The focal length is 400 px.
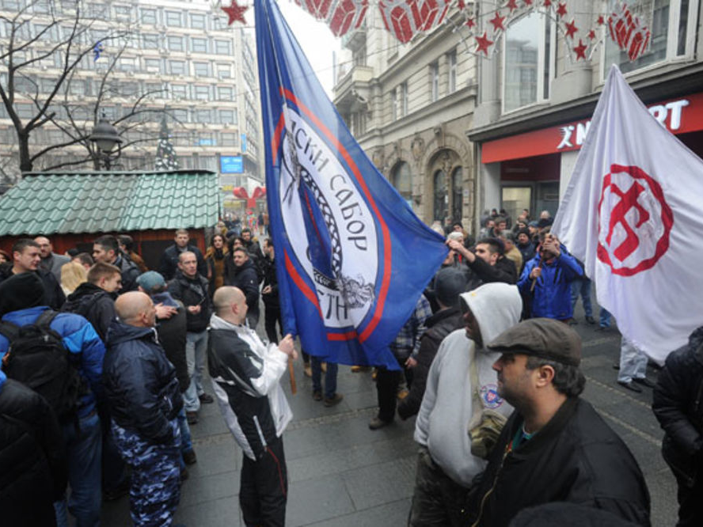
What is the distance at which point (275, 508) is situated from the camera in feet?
8.65

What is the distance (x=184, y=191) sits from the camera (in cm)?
806

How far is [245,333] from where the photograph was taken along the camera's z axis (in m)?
2.82

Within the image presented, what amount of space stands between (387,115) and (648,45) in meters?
16.1

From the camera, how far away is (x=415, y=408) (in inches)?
104

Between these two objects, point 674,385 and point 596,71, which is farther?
point 596,71

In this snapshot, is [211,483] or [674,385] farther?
[211,483]

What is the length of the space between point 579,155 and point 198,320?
4353mm

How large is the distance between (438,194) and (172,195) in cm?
1337

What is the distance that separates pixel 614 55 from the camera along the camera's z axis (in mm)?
10211

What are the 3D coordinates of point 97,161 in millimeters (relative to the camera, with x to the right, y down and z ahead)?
(-7777, -3150, 12718)

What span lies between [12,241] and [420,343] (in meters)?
7.48

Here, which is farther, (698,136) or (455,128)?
(455,128)

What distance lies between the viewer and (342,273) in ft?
9.05

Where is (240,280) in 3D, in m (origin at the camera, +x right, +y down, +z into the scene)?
(-1.50, 0.23, 5.54)

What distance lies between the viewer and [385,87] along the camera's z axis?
2255 cm

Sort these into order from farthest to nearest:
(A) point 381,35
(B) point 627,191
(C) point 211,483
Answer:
(A) point 381,35 > (C) point 211,483 > (B) point 627,191

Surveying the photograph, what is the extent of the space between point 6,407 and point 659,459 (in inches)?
187

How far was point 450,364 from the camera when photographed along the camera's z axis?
85.7 inches

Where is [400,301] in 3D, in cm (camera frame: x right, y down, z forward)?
(33, 25, 268)

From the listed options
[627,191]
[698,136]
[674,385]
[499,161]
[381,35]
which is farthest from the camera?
[381,35]

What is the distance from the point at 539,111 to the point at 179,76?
55.1m

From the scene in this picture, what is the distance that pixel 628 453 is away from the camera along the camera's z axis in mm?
1328
